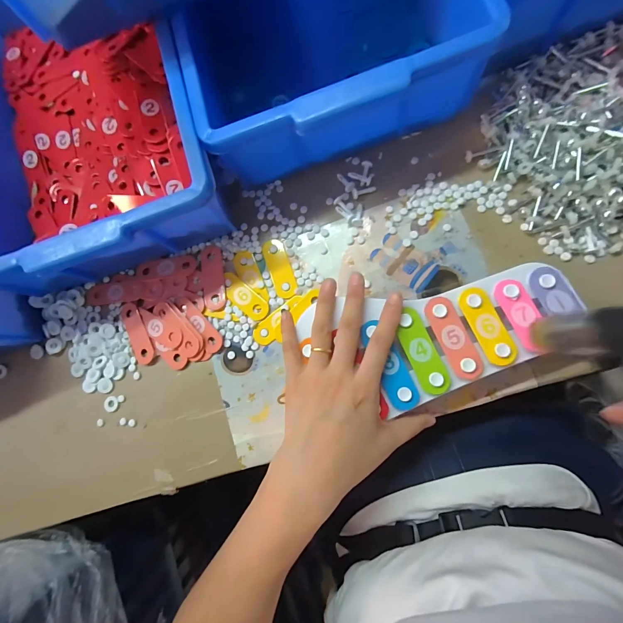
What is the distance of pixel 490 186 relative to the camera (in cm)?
30.2

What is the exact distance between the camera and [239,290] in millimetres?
325

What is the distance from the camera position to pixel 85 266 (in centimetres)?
32.2

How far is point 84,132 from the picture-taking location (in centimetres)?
35.7

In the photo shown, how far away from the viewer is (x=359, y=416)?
23.4 cm

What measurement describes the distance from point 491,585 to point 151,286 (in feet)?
1.24

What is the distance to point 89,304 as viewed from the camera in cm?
35.1

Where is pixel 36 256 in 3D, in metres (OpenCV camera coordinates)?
(-0.224, -0.045, 0.260)

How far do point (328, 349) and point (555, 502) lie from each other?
0.755 ft

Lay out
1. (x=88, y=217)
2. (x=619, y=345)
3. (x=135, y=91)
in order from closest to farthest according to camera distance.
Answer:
(x=619, y=345) < (x=135, y=91) < (x=88, y=217)

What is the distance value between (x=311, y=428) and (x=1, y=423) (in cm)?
36.2

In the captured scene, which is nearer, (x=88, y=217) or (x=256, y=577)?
(x=256, y=577)

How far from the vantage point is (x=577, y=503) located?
270mm

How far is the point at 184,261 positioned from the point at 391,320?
0.22 metres

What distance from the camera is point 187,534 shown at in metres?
0.51

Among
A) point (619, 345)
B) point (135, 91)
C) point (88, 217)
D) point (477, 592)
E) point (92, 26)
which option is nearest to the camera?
point (619, 345)

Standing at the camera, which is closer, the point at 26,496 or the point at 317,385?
the point at 317,385

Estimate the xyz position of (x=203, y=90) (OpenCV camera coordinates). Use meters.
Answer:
(-0.088, -0.181, 0.261)

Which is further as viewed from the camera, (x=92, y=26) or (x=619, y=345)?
(x=92, y=26)

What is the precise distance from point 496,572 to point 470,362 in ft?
0.45

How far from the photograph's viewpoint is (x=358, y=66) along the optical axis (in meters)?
0.33

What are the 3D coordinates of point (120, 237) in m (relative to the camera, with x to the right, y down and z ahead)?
(-0.149, -0.057, 0.248)

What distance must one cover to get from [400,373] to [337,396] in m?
0.06
